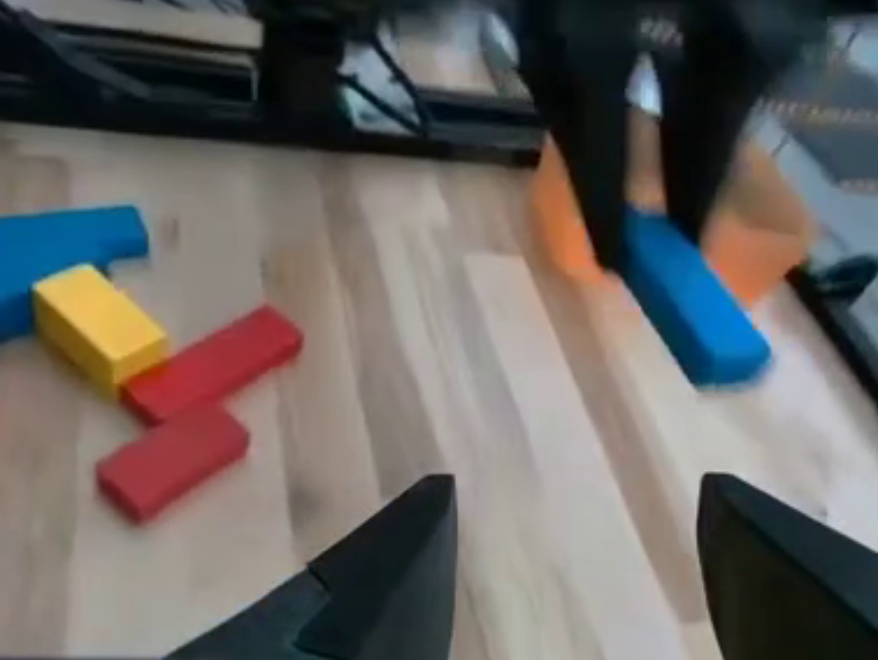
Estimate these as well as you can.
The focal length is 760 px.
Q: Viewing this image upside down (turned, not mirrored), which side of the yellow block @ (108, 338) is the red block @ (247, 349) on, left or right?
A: Left.
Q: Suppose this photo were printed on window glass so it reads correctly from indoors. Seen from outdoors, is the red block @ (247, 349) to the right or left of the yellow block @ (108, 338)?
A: Left.
